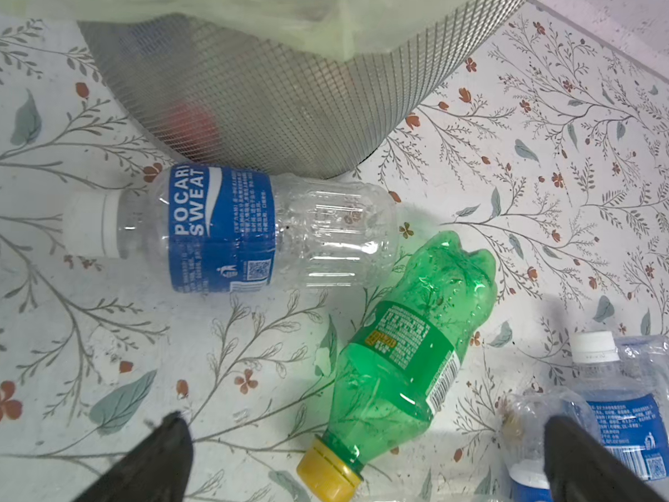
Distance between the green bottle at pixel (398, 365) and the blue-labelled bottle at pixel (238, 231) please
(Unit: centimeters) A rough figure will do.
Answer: 10 cm
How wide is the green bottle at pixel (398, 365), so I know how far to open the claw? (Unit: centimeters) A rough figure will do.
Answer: The green bottle at pixel (398, 365): about 6 cm.
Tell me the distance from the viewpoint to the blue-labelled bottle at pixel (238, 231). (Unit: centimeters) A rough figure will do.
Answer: Roughly 17 cm.
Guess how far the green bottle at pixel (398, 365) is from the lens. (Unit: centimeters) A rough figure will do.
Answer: It's 19 cm away.
